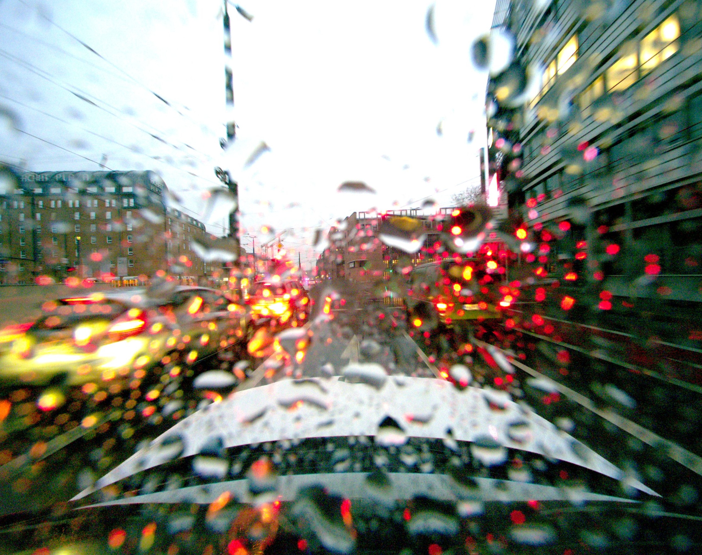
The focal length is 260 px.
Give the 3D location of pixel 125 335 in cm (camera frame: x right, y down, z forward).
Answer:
(-265, 68, 302)

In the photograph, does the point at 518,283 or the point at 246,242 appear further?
the point at 518,283

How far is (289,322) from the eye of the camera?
334 inches

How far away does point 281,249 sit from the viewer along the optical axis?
1908 cm

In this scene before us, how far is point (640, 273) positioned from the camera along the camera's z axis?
12.1 meters

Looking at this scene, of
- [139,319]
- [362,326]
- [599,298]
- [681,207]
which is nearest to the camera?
[139,319]

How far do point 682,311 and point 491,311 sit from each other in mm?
7563

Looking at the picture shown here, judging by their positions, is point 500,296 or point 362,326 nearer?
point 500,296

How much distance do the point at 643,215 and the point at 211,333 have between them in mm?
17574

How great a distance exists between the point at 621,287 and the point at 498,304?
438 inches

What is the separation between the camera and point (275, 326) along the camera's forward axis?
8.32m

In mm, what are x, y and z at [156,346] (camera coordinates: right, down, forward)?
(-2452, 858, 3222)

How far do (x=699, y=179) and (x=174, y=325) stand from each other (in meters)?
15.7

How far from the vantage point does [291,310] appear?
8565 mm

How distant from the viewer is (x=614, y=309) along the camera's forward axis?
976 centimetres

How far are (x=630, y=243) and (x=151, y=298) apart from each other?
15.9 m

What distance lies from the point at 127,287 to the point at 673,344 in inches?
378

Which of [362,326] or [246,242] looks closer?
[362,326]

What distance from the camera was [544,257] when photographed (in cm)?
1937

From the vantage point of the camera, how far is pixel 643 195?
10.7 m

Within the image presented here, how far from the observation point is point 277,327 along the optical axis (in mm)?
8312

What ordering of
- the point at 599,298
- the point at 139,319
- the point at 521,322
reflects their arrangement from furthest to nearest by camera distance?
the point at 521,322, the point at 599,298, the point at 139,319

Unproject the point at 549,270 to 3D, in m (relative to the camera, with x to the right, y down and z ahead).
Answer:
(14.12, -0.37, 19.14)
